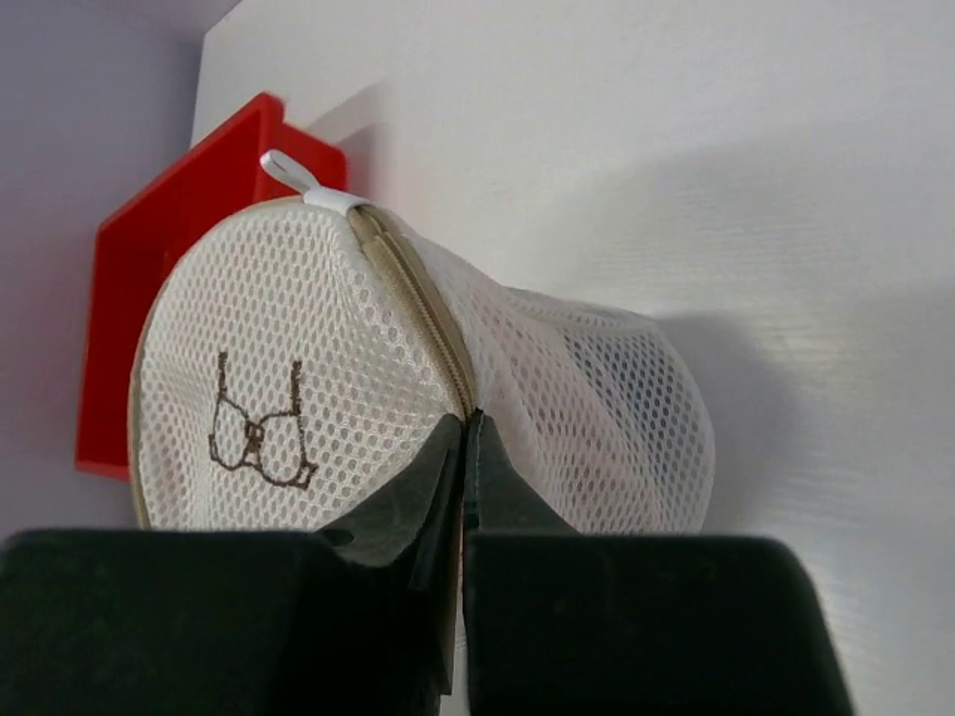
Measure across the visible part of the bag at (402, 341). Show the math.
Real size ≈ 19.6 cm
Edges: (141, 340), (668, 344)
Size in the image = √((668 − 141)² + (344 − 340)²) = 527 px
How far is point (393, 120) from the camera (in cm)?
43.7
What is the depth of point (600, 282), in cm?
29.9
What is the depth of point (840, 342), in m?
0.22
